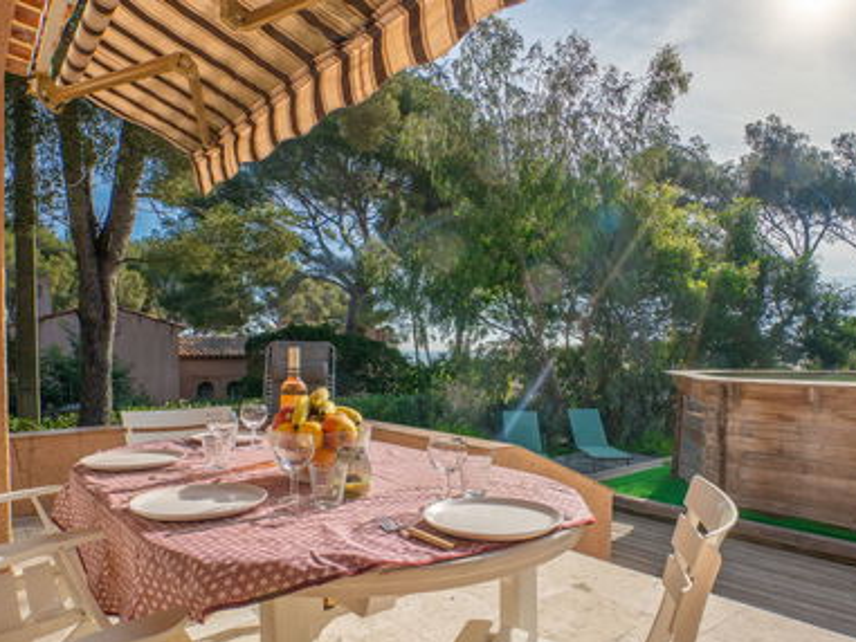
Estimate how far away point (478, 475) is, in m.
1.666
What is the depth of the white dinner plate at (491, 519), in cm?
140.0
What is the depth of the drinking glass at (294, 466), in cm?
156.3
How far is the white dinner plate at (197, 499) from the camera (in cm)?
150.3
